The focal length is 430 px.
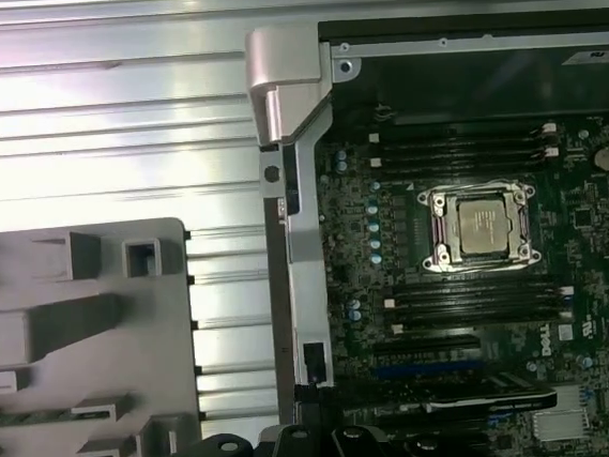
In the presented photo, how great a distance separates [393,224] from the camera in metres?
0.36

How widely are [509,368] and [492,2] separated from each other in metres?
0.32

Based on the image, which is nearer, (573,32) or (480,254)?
(573,32)

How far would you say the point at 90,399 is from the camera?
0.35 m

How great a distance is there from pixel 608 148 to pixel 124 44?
436 millimetres

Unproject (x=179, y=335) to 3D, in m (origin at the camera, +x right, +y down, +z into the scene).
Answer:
(-0.108, 0.092, 0.359)

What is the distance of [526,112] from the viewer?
1.202 feet

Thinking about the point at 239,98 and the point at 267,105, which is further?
the point at 239,98

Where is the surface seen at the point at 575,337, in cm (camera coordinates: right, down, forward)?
(23.1, 9.3, 36.2)

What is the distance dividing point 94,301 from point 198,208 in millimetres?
114

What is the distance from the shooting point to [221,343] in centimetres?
36.5

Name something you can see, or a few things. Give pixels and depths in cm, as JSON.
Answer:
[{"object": "grey holder tray", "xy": [155, 334], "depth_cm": 35.7}]

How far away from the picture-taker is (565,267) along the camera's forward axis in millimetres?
366

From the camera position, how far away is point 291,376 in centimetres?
34.8

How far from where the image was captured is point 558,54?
9.35 inches

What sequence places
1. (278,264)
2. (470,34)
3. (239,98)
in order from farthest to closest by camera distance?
(239,98) → (278,264) → (470,34)

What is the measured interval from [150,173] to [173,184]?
2.3 cm

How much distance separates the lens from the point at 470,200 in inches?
14.20
